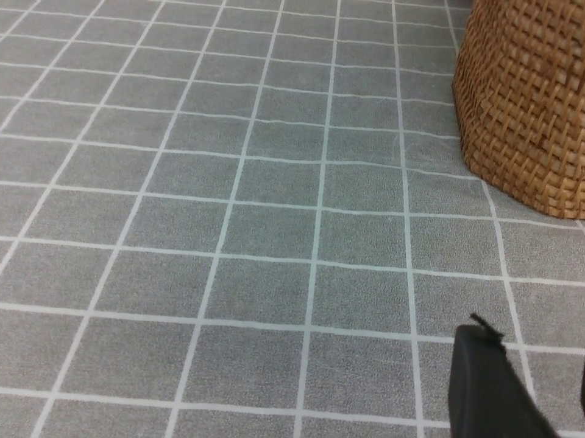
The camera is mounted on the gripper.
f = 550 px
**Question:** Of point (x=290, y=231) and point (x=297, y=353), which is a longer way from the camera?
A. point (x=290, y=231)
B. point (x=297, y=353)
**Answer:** A.

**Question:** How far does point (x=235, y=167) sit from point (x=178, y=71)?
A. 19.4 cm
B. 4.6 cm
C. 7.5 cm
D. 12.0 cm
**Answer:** D.

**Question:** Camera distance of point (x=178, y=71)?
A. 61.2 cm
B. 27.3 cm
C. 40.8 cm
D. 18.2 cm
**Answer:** C.

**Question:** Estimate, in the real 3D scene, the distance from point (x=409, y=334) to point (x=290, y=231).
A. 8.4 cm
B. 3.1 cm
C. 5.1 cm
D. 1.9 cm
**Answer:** A.

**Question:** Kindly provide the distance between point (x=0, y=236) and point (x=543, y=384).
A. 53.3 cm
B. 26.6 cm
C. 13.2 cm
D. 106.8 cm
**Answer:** B.

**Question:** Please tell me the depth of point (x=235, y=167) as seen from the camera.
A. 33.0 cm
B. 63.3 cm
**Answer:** A.

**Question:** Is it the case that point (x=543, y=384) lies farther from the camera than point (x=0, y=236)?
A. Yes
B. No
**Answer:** B.

